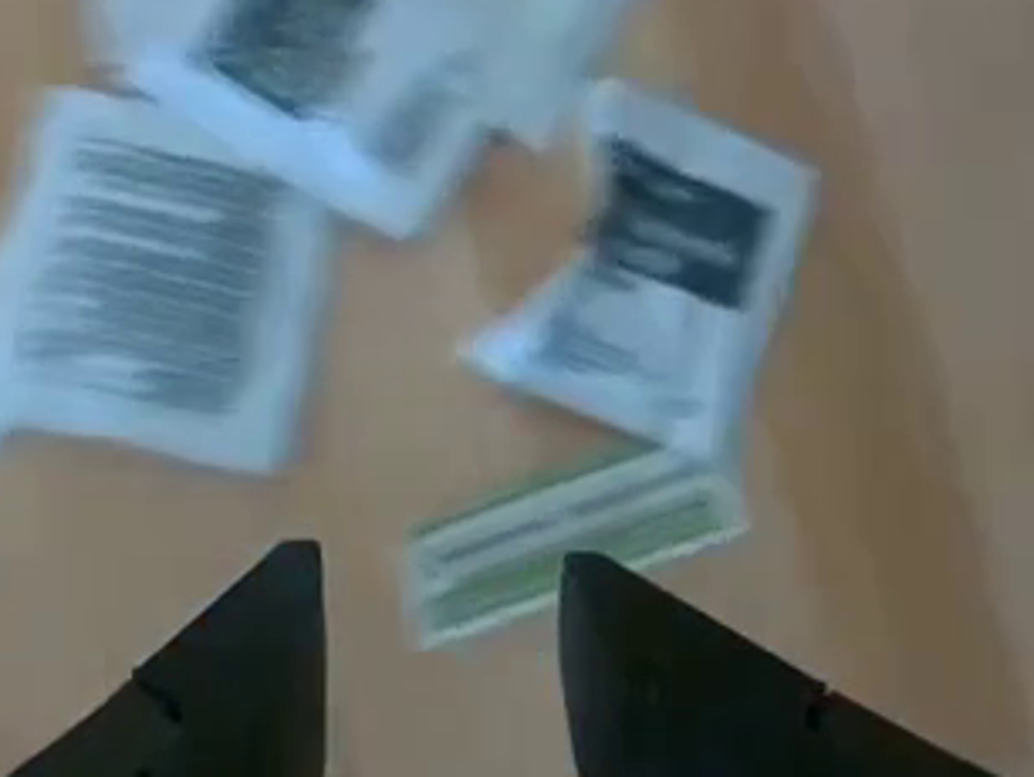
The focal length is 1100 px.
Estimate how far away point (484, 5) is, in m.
0.190
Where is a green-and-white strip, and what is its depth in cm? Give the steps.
Pixel: (643, 508)
Edge pixels: (405, 594), (722, 476)
Apparent size = √((722 - 405)² + (594 - 476)²) = 338 px
Real size ≈ 5.9 cm
Depth = focal length · real size / apparent size = 1100 · 5.9 / 338 = 19.2 cm
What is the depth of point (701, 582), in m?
0.189
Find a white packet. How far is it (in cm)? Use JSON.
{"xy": [315, 55], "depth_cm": 18.5}
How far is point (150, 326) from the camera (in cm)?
18.0
